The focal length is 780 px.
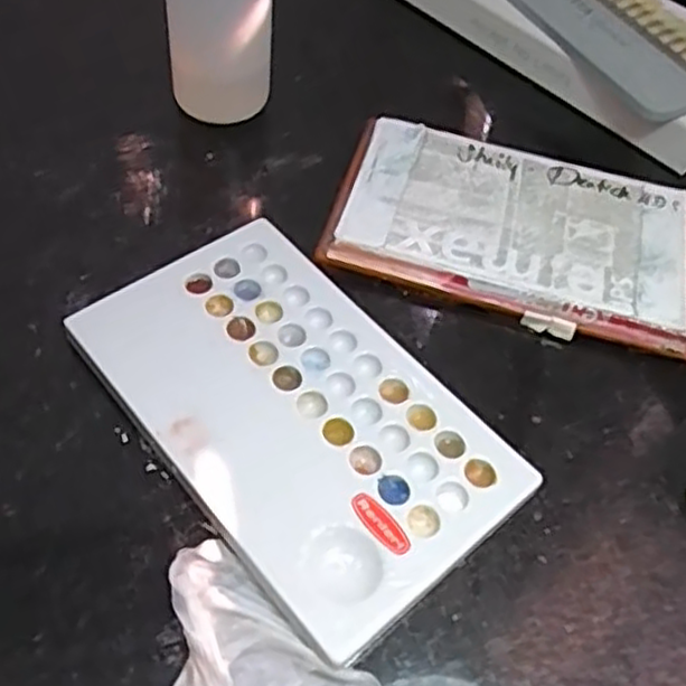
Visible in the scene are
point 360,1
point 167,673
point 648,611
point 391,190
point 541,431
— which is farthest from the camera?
point 360,1

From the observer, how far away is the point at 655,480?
283 mm

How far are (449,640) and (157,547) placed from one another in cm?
9.5

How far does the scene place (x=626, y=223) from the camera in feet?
1.113

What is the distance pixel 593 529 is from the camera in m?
0.270

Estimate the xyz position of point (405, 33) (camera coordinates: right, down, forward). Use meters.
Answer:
(0.035, -0.174, 0.430)

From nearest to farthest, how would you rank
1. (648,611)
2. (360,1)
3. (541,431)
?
(648,611) → (541,431) → (360,1)

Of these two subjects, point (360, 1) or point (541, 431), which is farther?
point (360, 1)

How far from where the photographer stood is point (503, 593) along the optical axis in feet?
0.835

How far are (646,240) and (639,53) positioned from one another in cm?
11.3

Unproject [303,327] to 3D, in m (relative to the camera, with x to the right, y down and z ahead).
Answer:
(-0.015, -0.006, 0.295)

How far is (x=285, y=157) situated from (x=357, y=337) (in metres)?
0.113

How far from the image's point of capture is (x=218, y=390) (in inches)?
10.83

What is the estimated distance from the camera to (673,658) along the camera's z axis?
24.8 centimetres

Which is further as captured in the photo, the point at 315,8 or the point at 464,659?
the point at 315,8

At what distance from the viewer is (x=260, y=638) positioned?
0.232 meters

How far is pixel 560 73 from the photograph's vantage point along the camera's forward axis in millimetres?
400

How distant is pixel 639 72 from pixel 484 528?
0.823 feet

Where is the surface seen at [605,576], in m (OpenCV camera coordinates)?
(0.084, 0.075, 0.260)

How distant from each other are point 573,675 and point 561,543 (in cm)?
4.1

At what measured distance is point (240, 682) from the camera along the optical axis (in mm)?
230

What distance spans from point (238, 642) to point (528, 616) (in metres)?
0.090
